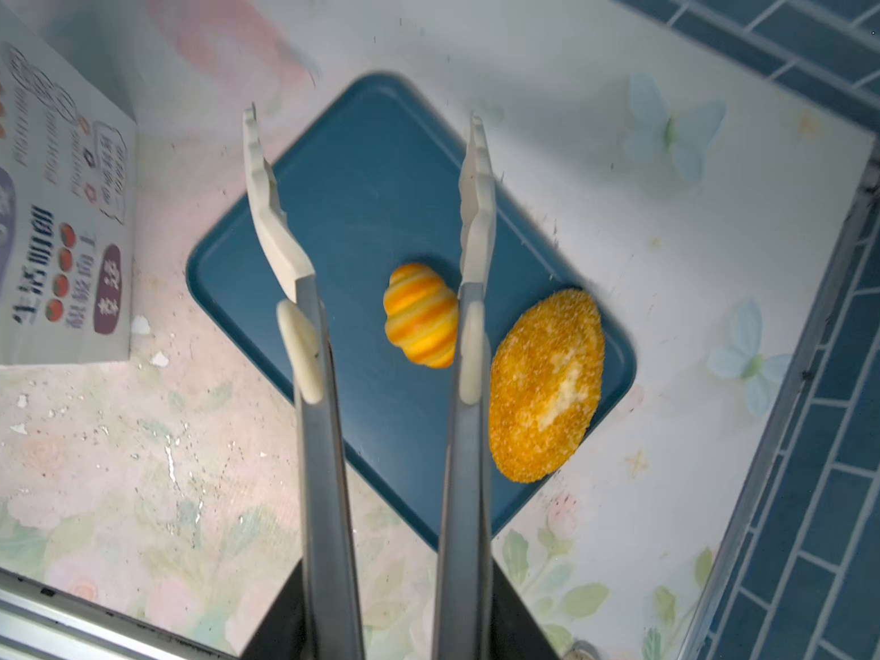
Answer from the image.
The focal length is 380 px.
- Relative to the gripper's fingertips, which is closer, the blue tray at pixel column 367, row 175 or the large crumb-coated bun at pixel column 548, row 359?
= large crumb-coated bun
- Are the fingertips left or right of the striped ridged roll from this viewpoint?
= left
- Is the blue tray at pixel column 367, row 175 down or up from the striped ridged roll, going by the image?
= up
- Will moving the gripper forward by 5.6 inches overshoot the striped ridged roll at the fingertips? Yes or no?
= No.
